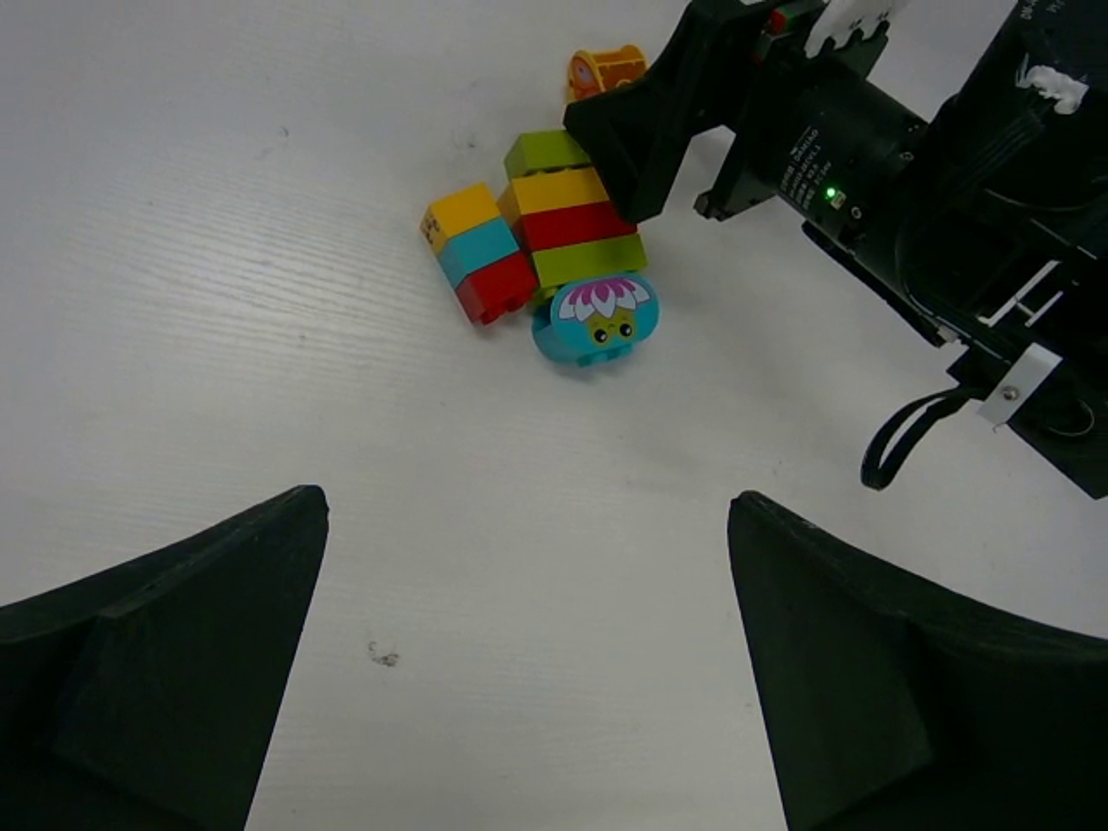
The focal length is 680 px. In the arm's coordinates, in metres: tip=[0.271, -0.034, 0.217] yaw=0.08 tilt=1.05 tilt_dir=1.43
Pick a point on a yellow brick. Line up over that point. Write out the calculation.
Yellow brick: pixel (456, 215)
Spot straight below the gripper: (394, 509)
Gap right in the image ~ 0.020 m
Gap up in the image ~ 0.142 m
Image right, in the arm's axes = (cos(yaw), sin(yaw)) = (cos(0.08), sin(0.08)) = (0.997, 0.080)
Image up, in the arm's axes = (-sin(yaw), cos(yaw)) = (-0.080, 0.997)
Move = gap right * image right + gap up * image up = 0.020 * (0.997, 0.080) + 0.142 * (-0.080, 0.997) = (0.009, 0.143) m
Goal = tip + move = (0.271, -0.034) + (0.009, 0.143) = (0.280, 0.109) m
Distance to move = sqrt(0.009**2 + 0.143**2) = 0.143 m
Lined up to begin with (within 0.02 m)? 0.143 >= 0.02, so no
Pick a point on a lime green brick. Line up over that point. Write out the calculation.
Lime green brick: pixel (560, 267)
Spot straight below the gripper: (394, 509)
Gap right in the image ~ 0.074 m
Gap up in the image ~ 0.122 m
Image right, in the arm's axes = (cos(yaw), sin(yaw)) = (cos(0.08), sin(0.08)) = (0.997, 0.080)
Image up, in the arm's axes = (-sin(yaw), cos(yaw)) = (-0.080, 0.997)
Move = gap right * image right + gap up * image up = 0.074 * (0.997, 0.080) + 0.122 * (-0.080, 0.997) = (0.064, 0.128) m
Goal = tip + move = (0.271, -0.034) + (0.064, 0.128) = (0.335, 0.094) m
Distance to move = sqrt(0.064**2 + 0.128**2) = 0.143 m
Lined up to begin with (within 0.02 m)? 0.143 >= 0.02, so no
